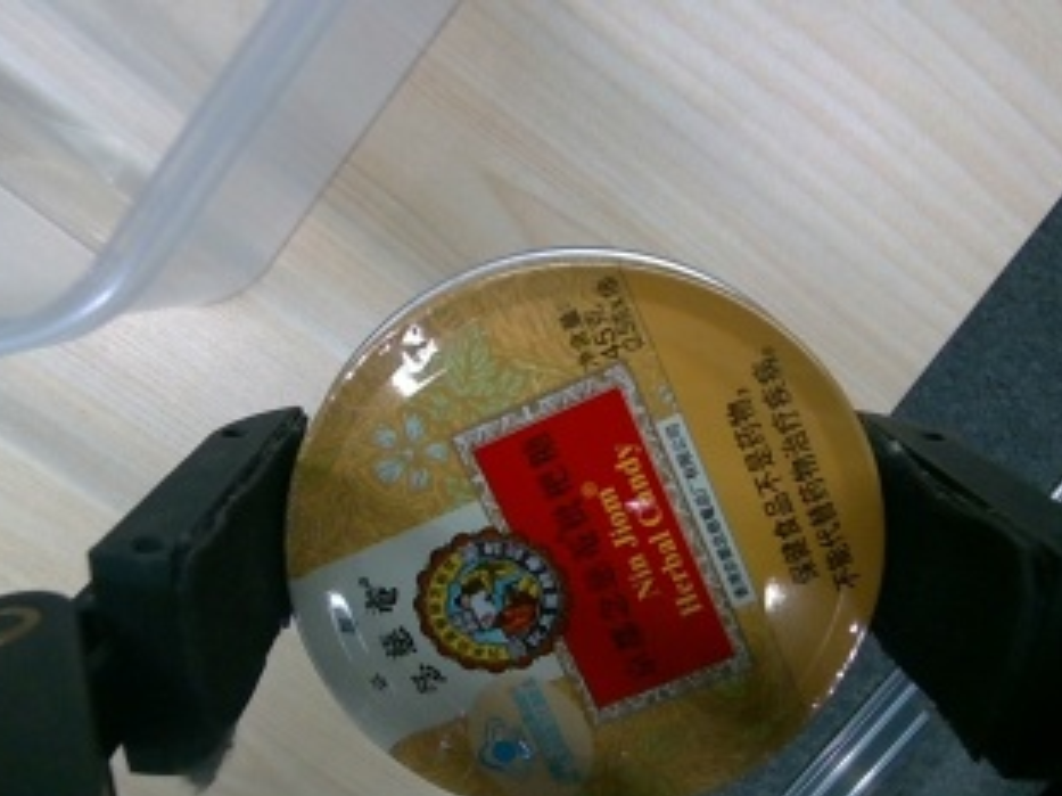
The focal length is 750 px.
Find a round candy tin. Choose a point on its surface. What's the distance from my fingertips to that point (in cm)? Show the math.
Where the fingertips would meet: pixel (566, 452), depth ≈ 11.2 cm
Round candy tin: pixel (585, 503), depth ≈ 7.4 cm
Ahead = object depth - fingertip depth = 7.4 - 11.2 = -3.8 cm
Right of the fingertips ≈ -0.1 cm
Down from the fingertips ≈ 0.3 cm
Distance = sqrt(ahead^2 + right^2 + down^2) = sqrt((-3.8)^2 + (-0.1)^2 + 0.3^2) = 3.8 cm
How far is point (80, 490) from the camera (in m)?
0.23
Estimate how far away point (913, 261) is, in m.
0.23
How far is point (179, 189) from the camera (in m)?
0.21
